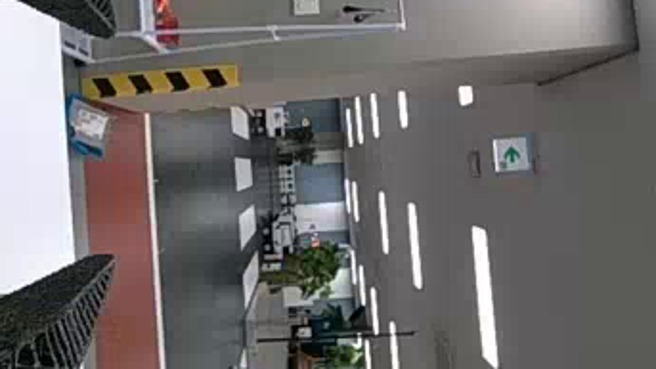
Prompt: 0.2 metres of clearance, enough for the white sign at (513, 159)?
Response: Nope.

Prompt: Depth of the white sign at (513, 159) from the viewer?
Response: Approximately 2.84 metres.

